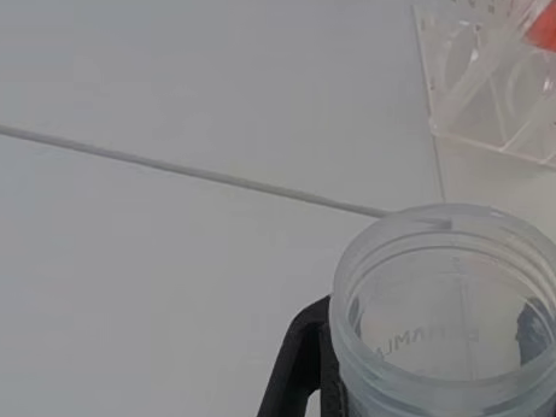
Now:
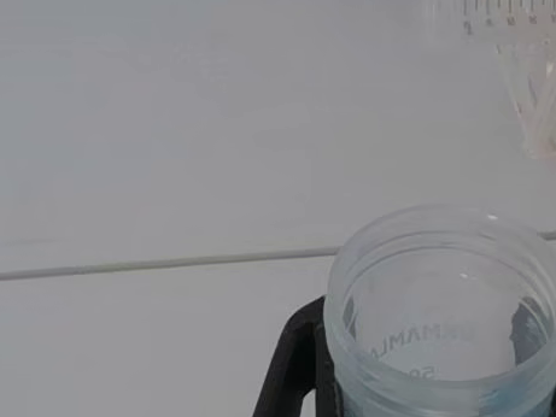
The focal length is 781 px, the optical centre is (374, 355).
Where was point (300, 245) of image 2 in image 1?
[173, 161]
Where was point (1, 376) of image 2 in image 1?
out of view
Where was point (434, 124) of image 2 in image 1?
[328, 86]
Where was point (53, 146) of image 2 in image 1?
out of view
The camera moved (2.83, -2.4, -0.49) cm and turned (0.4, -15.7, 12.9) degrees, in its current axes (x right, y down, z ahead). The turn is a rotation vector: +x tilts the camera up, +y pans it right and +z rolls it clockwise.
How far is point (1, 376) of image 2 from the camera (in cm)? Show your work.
Same point in image 1: out of view, so can't triangulate
Depth ≈ 36.1 cm
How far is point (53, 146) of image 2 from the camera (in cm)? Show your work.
Same point in image 1: out of view, so can't triangulate
Depth ≈ 42.8 cm
